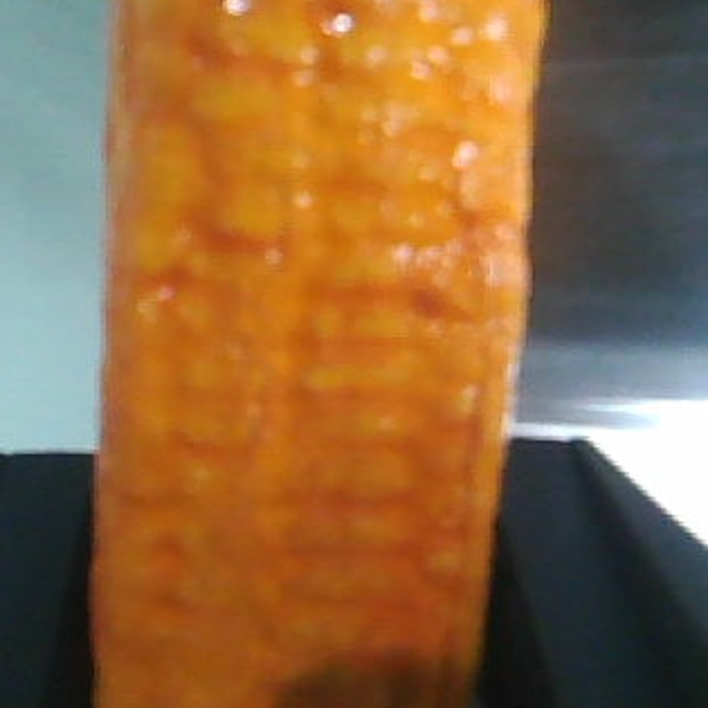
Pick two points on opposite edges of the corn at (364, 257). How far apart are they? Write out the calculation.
Actual size: about 3.2 cm
Opposite edges: (111, 248), (524, 263)
Size in pixels = sqrt((524 - 111)^2 + (263 - 248)^2) = 413 px
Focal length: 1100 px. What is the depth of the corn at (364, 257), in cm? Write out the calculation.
Distance from the camera = focal length * actual size / size in pixels = 1100 * 3.2 / 413 = 8.5 cm
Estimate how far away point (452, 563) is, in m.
0.085
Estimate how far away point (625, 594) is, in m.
0.086
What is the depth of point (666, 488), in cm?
17.2
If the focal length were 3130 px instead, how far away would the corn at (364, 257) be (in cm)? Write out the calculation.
Distance from the camera = focal length * actual size / size in pixels = 3130 * 3.2 / 413 = 24.3 cm
